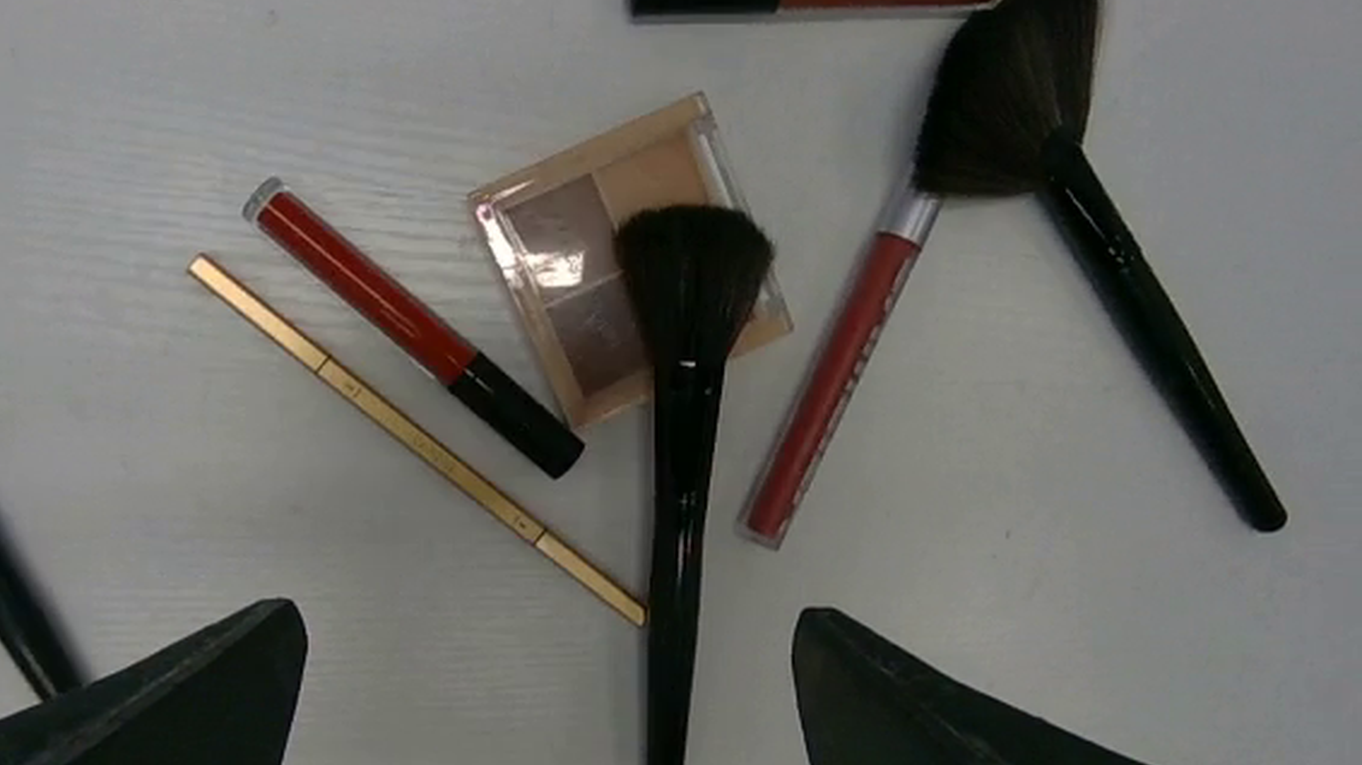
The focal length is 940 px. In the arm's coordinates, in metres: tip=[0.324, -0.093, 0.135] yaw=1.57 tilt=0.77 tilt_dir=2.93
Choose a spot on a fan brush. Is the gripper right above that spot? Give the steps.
Fan brush: at (1134, 311)
Where the gripper would land: (481, 522)
Error right in the image: about 0.191 m
Error up in the image: about 0.060 m
Image right, in the arm's axes = (cos(yaw), sin(yaw)) = (cos(1.57), sin(1.57)) = (0.001, 1.000)
Image up, in the arm's axes = (-sin(yaw), cos(yaw)) = (-1.000, 0.001)
Move = error right * image right + error up * image up = 0.191 * (0.001, 1.000) + 0.060 * (-1.000, 0.001) = (-0.060, 0.191) m
Goal = tip + move = (0.324, -0.093) + (-0.060, 0.191) = (0.264, 0.098) m
Length of the move = sqrt((-0.060)^2 + 0.191^2) = 0.200 m
Lined up (within 0.02 m)? 0.200 >= 0.02, so no
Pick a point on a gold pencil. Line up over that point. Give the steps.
Gold pencil: at (412, 439)
Where the gripper would land: (481, 522)
Error right in the image: about -0.019 m
Error up in the image: about 0.024 m
Image right, in the arm's axes = (cos(yaw), sin(yaw)) = (cos(1.57), sin(1.57)) = (0.001, 1.000)
Image up, in the arm's axes = (-sin(yaw), cos(yaw)) = (-1.000, 0.001)
Move = error right * image right + error up * image up = -0.019 * (0.001, 1.000) + 0.024 * (-1.000, 0.001) = (-0.024, -0.019) m
Goal = tip + move = (0.324, -0.093) + (-0.024, -0.019) = (0.300, -0.112) m
Length of the move = sqrt((-0.024)^2 + (-0.019)^2) = 0.031 m
Already lined up (within 0.02 m)? 0.031 >= 0.02, so no
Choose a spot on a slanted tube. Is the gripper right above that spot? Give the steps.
Slanted tube: at (833, 393)
Where the gripper would land: (481, 522)
Error right in the image: about 0.096 m
Error up in the image: about 0.036 m
Image right, in the arm's axes = (cos(yaw), sin(yaw)) = (cos(1.57), sin(1.57)) = (0.001, 1.000)
Image up, in the arm's axes = (-sin(yaw), cos(yaw)) = (-1.000, 0.001)
Move = error right * image right + error up * image up = 0.096 * (0.001, 1.000) + 0.036 * (-1.000, 0.001) = (-0.036, 0.096) m
Goal = tip + move = (0.324, -0.093) + (-0.036, 0.096) = (0.288, 0.003) m
Length of the move = sqrt((-0.036)^2 + 0.096^2) = 0.103 m
Lined up (within 0.02 m)? 0.103 >= 0.02, so no
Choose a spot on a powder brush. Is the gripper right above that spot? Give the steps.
Powder brush: at (665, 621)
Where the gripper would land: (481, 522)
Error right in the image: about 0.049 m
Error up in the image: about -0.027 m
Image right, in the arm's axes = (cos(yaw), sin(yaw)) = (cos(1.57), sin(1.57)) = (0.001, 1.000)
Image up, in the arm's axes = (-sin(yaw), cos(yaw)) = (-1.000, 0.001)
Move = error right * image right + error up * image up = 0.049 * (0.001, 1.000) + (-0.027) * (-1.000, 0.001) = (0.027, 0.049) m
Goal = tip + move = (0.324, -0.093) + (0.027, 0.049) = (0.351, -0.044) m
Length of the move = sqrt(0.027^2 + 0.049^2) = 0.056 m
Lined up (within 0.02 m)? 0.056 >= 0.02, so no
